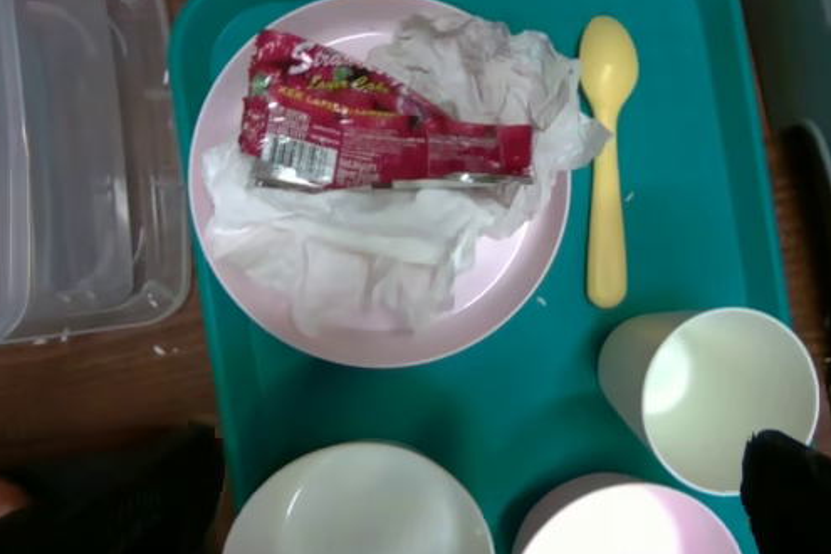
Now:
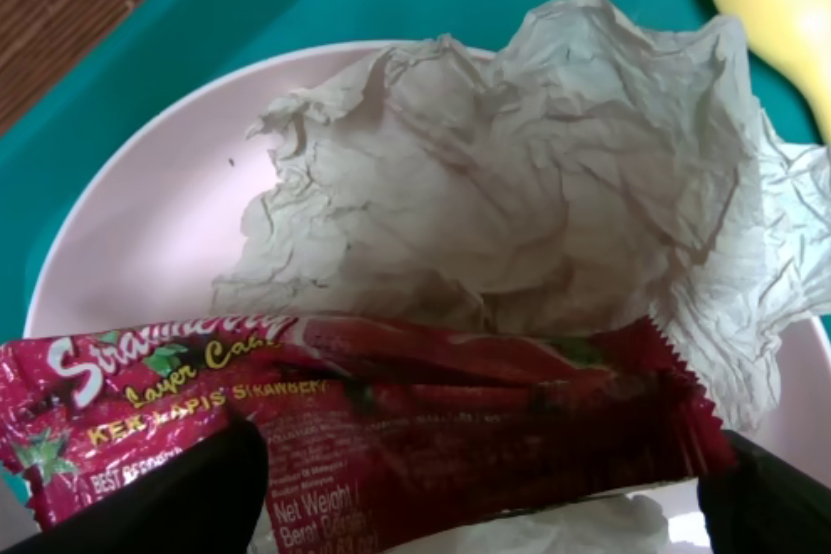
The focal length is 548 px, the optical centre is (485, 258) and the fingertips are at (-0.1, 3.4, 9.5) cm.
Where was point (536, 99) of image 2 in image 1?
[512, 61]
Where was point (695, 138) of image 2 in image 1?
[556, 93]
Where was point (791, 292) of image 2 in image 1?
[564, 160]
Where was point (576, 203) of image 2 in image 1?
[508, 105]
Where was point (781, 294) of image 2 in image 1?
[562, 160]
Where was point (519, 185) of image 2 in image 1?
[492, 90]
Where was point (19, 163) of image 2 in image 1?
out of view
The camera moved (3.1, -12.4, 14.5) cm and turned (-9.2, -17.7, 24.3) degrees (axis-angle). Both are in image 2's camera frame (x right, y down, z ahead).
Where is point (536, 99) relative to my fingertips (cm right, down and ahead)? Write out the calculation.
In image 1: (512, 61)
Lens distortion: small
Corrected for the turn = (512, 61) rotated by (9.2, 17.7, -24.3) degrees = (577, -85)
Shift in y = -85 - 99 = -184 px
Pixels from centre = -85 - 258 = -343 px
Depth = (focal length * move down - pixels from centre * move ahead) / shift = (548 * (-12.4) - (-343) * 14.5) / (-184) = (-6795.2 - (-4973.5)) / (-184) = -1821.7 / (-184) = 9.9 cm
Right of the camera = (x - centre x) * depth / focal length = (536 - 485) * 9.9 / 548 = 0.9 cm
Down from the camera = (y - centre y) * depth / focal length = (99 - 258) * 9.9 / 548 = -2.9 cm
From the fingertips = (right, down, depth) - fingertips = (0.9, -2.9, 9.9) - (-0.1, 3.4, 9.5) = (1.0, -6.3, 0.4) cm
Between the fingers? no
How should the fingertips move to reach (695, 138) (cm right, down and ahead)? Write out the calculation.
In image 1: (556, 93)
Lens distortion: small
Corrected for the turn = (556, 93) rotated by (9.2, 17.7, -24.3) degrees = (638, -79)
Shift in y = -79 - 138 = -217 px
Pixels from centre = -79 - 258 = -337 px
Depth = (focal length * move down - pixels from centre * move ahead) / shift = (548 * (-12.4) - (-337) * 14.5) / (-217) = (-6795.2 - (-4886.5)) / (-217) = -1908.7 / (-217) = 8.8 cm
Right of the camera = (x - centre x) * depth / focal length = (695 - 485) * 8.8 / 548 = 3.4 cm
Down from the camera = (y - centre y) * depth / focal length = (138 - 258) * 8.8 / 548 = -1.9 cm
From the fingertips = (right, down, depth) - fingertips = (3.4, -1.9, 8.8) - (-0.1, 3.4, 9.5) = (3.5, -5.3, -0.7) cm
Between the fingers? no
